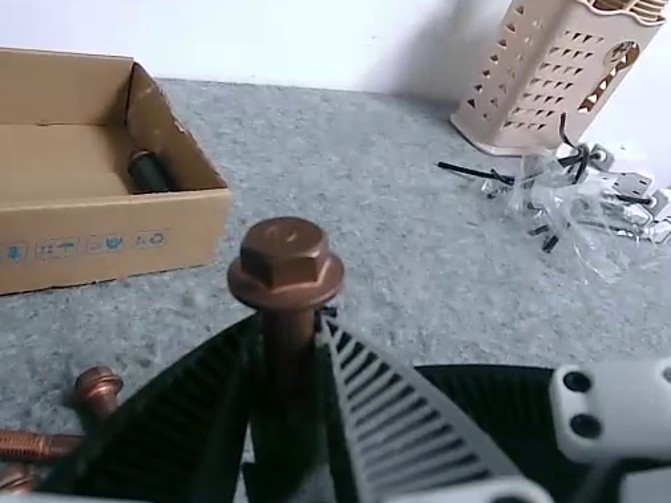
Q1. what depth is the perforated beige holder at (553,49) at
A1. About 561 mm from the camera.

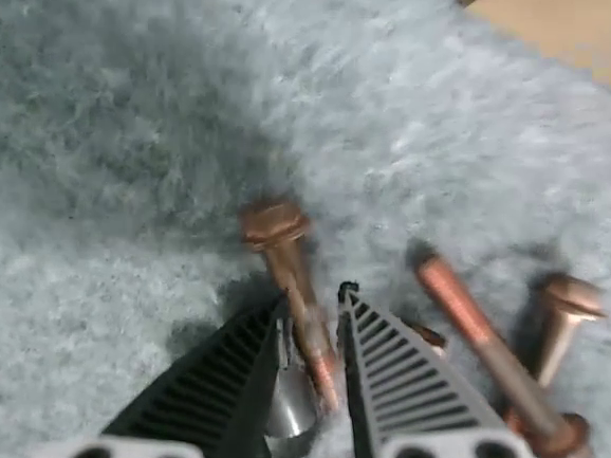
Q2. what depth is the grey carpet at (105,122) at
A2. About 127 mm from the camera.

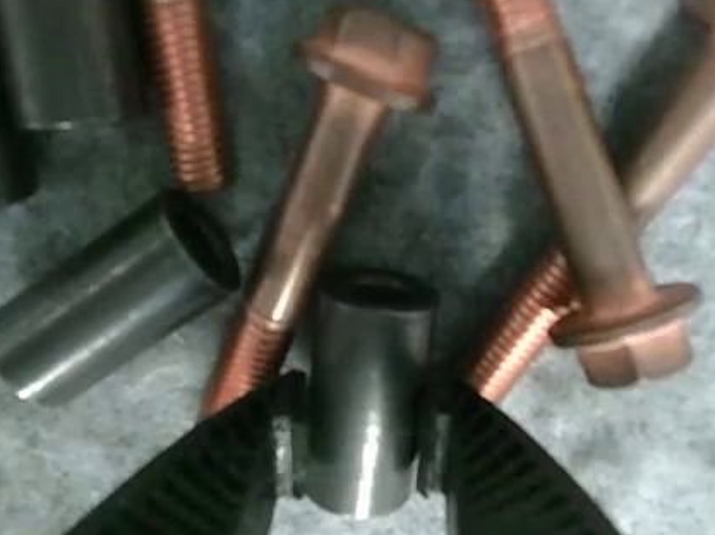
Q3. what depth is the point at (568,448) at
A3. About 127 mm from the camera.

